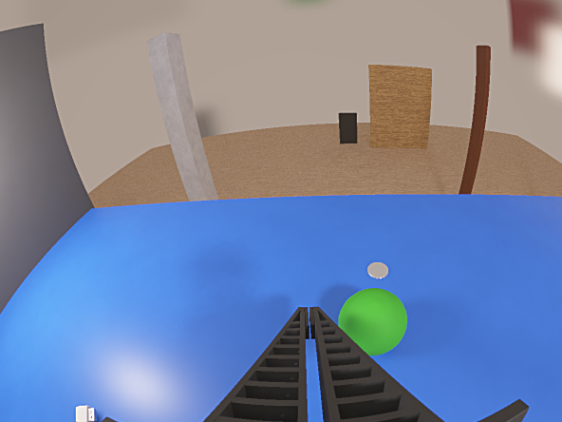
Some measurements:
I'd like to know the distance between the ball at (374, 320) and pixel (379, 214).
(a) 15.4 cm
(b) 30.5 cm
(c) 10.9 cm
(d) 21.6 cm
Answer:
d
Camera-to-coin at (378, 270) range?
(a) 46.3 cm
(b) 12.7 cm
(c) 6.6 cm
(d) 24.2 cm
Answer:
d
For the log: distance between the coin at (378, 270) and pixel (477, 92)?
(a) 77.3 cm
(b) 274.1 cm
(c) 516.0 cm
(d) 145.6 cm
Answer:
d
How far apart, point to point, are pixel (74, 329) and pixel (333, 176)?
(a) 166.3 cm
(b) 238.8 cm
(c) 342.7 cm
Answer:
b
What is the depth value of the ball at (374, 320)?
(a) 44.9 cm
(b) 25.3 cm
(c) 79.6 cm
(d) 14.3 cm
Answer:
d
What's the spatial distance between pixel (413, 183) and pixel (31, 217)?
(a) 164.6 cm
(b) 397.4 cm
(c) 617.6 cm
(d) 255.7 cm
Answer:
d
